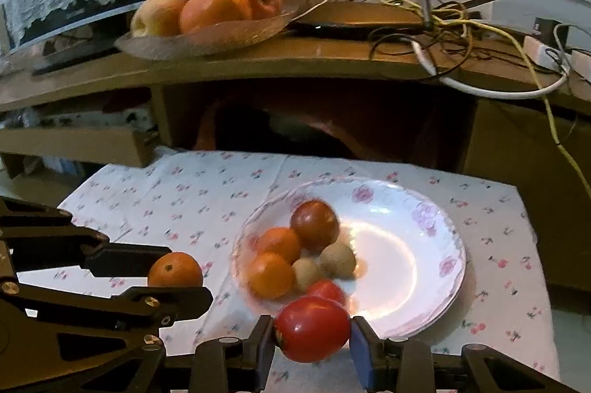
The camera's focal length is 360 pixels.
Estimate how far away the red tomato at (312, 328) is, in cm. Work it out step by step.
Actual span ≈ 2.6 cm
Edge pixels: (300, 298), (325, 358)
Span in pixels = √((325 - 300)² + (358 - 298)²) = 65 px
Depth = focal length × actual span / span in pixels = 360 × 2.6 / 65 = 14.4 cm
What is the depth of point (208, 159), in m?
0.445
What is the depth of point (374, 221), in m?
0.324
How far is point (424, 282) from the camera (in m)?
0.266
